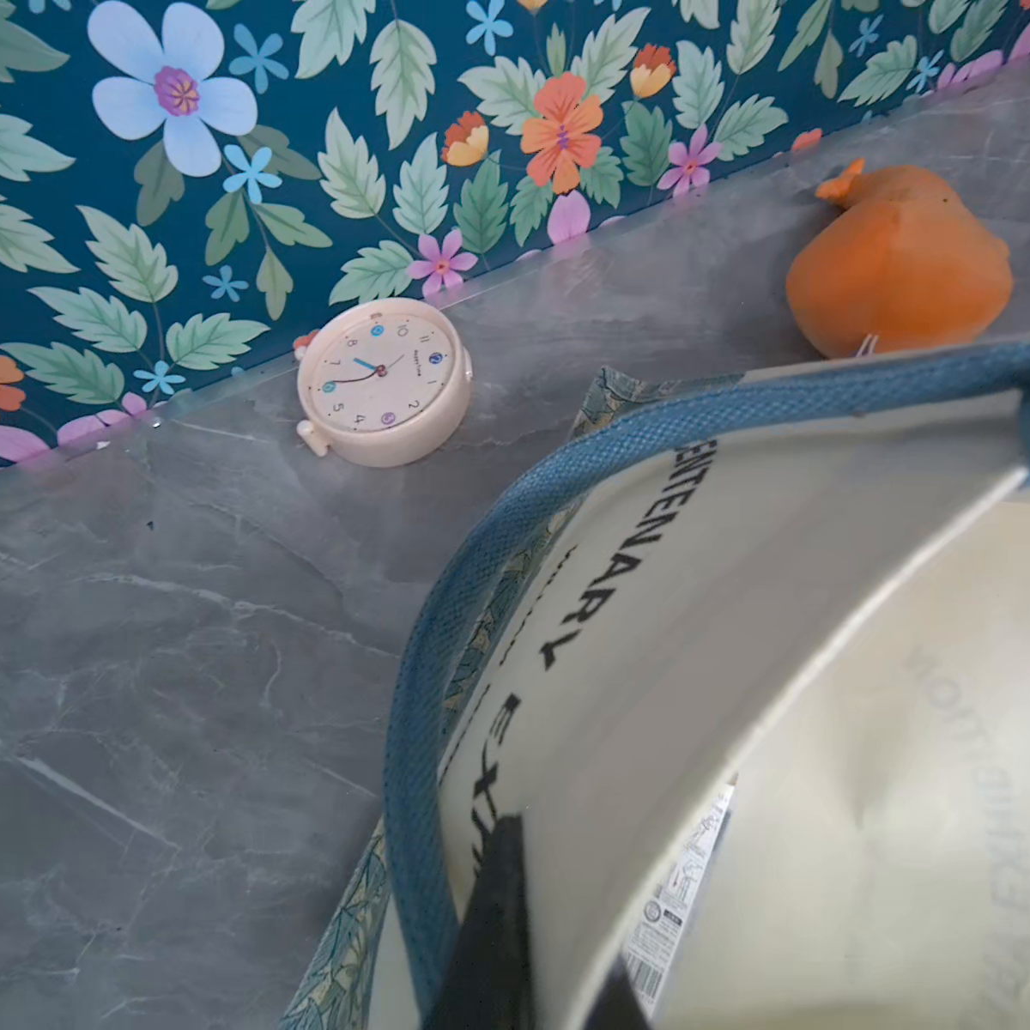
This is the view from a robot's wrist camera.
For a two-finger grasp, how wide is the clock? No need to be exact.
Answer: Approximately 13 cm.
